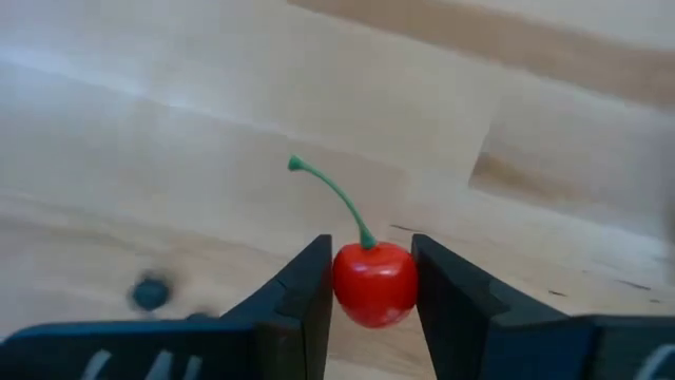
viewer distance to pixel (82, 296) = 14.4 centimetres.
point-to-point distance pixel (456, 25)–the cherry @ (373, 283) = 8.8 centimetres.
pixel (468, 331) camera depth = 6.5 centimetres.
